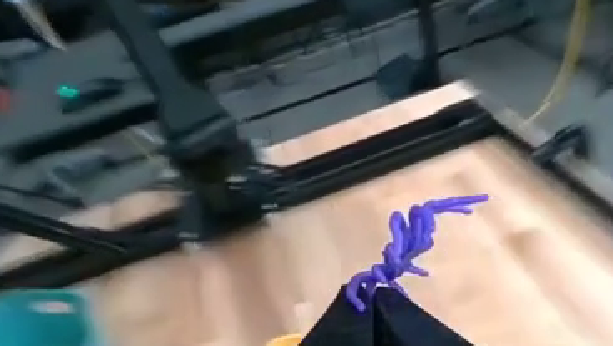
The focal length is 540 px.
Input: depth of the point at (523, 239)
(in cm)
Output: 54.6 cm.
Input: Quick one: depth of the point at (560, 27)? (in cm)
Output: 315.5 cm.
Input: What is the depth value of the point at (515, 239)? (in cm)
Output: 54.9 cm.
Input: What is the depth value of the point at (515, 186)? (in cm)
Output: 62.4 cm.
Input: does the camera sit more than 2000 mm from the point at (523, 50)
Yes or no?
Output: Yes.
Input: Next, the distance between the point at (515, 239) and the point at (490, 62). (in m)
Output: 2.656 m.
